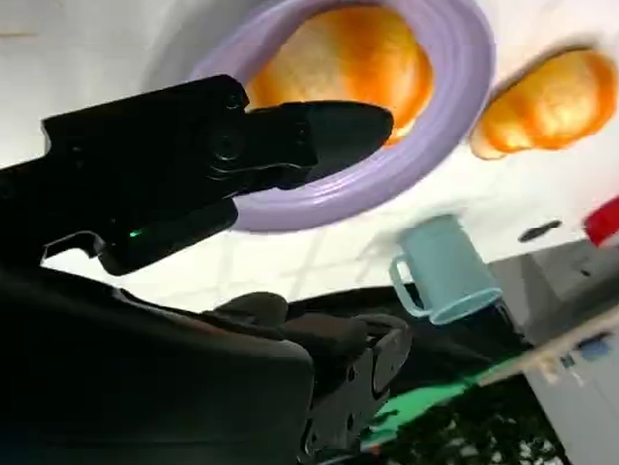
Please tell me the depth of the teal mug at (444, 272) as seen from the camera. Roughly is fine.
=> 44 centimetres
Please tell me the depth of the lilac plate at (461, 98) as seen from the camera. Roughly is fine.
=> 28 centimetres
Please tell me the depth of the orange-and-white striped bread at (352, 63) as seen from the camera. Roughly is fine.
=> 20 centimetres
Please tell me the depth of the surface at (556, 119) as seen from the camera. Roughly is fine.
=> 30 centimetres
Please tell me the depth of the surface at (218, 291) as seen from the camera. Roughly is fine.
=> 45 centimetres
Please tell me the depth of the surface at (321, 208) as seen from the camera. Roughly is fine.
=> 34 centimetres
